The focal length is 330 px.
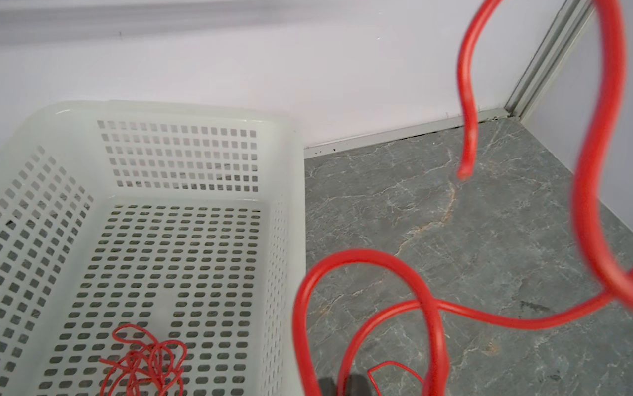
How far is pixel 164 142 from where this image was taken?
38.0 cm

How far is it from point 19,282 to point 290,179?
0.810 feet

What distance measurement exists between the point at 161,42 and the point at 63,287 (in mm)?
249

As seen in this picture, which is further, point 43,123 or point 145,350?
point 43,123

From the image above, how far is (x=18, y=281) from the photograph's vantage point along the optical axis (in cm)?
29.9

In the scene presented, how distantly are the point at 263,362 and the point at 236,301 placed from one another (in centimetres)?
6.9

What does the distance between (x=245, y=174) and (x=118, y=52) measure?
168 mm

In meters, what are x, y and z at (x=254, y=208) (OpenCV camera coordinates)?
(-0.074, 0.013, 0.418)

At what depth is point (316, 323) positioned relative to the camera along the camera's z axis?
1.124 ft

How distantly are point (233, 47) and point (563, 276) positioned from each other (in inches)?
18.68

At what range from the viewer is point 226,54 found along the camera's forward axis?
392 mm

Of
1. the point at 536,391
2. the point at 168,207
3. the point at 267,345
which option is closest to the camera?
the point at 267,345

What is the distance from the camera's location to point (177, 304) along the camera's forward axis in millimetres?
342

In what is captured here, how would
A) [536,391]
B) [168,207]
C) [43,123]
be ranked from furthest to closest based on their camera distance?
[168,207]
[43,123]
[536,391]

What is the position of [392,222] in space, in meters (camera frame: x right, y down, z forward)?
(0.101, 0.030, 0.432)

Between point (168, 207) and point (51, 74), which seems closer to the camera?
point (51, 74)

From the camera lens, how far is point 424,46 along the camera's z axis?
1.588 ft

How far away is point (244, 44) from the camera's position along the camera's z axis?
1.287 ft

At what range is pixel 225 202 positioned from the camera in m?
0.420

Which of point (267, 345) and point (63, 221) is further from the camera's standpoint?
point (63, 221)

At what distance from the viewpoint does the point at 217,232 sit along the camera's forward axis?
1.287 feet

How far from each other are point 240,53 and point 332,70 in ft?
0.410

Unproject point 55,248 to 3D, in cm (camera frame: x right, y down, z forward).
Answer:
(-25.4, 4.6, 33.9)
